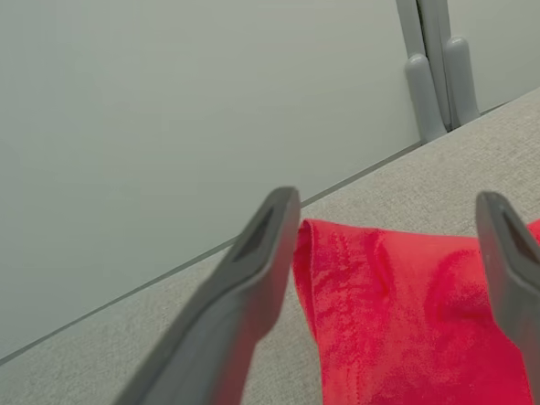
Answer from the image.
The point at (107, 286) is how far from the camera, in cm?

74.8

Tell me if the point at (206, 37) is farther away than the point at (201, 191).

no

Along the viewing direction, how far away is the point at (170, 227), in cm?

70.8

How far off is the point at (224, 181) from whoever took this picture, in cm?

68.1

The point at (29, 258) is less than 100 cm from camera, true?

yes

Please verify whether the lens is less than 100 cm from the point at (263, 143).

yes

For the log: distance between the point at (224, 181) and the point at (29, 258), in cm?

27.8

